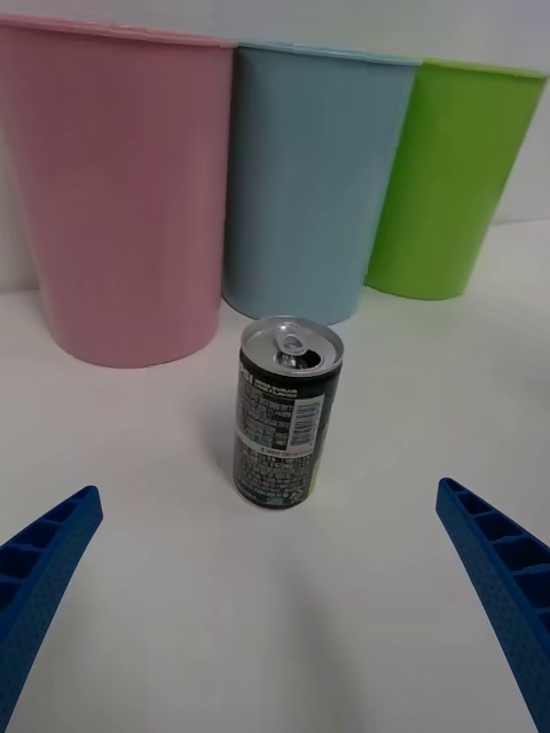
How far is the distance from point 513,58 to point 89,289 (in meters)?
0.608

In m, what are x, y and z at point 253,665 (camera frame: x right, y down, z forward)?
(-0.009, 0.131, 0.196)

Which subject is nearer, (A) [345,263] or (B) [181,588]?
(B) [181,588]

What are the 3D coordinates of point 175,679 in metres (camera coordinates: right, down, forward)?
(-0.041, 0.132, 0.190)

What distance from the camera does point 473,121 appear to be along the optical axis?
1.321 feet

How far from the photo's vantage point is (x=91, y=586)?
221mm

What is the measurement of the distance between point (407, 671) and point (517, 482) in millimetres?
155

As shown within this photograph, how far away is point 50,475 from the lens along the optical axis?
0.910 ft

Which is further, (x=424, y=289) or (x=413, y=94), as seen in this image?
(x=424, y=289)

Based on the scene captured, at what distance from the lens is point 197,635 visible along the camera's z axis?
0.205 meters

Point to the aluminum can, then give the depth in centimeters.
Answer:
[287, 412], 22.1 centimeters

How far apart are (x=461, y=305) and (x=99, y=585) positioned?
18.12 inches

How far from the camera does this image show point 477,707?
189 mm

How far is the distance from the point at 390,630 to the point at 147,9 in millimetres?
480

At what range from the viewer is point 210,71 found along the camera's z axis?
27.4 cm

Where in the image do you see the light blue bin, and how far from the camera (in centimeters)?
[311,183], 35.8 centimeters

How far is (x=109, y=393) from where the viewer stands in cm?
34.4

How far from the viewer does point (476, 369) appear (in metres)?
0.411

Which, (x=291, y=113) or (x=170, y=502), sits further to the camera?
(x=291, y=113)
